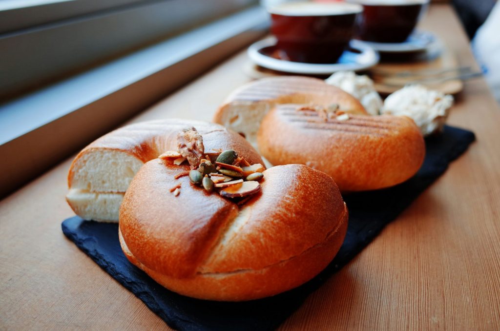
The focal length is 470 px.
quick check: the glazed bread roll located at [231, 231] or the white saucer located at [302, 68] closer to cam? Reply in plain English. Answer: Between the glazed bread roll located at [231, 231] and the white saucer located at [302, 68], the lens is nearest to the glazed bread roll.
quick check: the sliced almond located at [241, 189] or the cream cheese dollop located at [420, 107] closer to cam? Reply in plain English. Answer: Between the sliced almond located at [241, 189] and the cream cheese dollop located at [420, 107], the lens is nearest to the sliced almond.
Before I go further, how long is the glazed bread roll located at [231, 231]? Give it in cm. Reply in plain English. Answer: Tip to tip, the glazed bread roll located at [231, 231] measures about 10.2 cm.
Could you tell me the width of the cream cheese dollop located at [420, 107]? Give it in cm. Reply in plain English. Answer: The cream cheese dollop located at [420, 107] measures 4.8 cm across.
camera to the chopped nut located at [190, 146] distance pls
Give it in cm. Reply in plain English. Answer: From the lens, the chopped nut located at [190, 146] is about 24.0 cm away.
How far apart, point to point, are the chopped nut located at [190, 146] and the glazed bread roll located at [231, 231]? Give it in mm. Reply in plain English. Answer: The distance from the chopped nut located at [190, 146] to the glazed bread roll located at [231, 231] is 53 mm.
